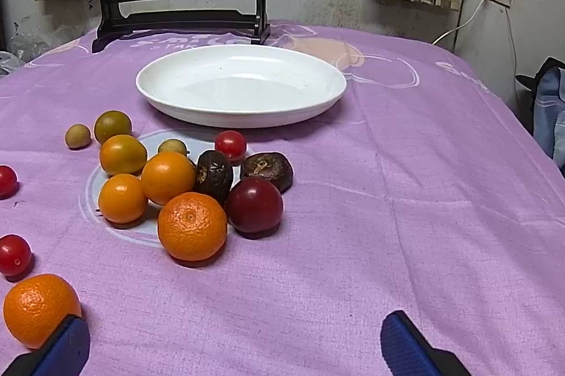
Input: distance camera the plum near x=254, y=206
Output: 225 mm
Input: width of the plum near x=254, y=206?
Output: 37 mm
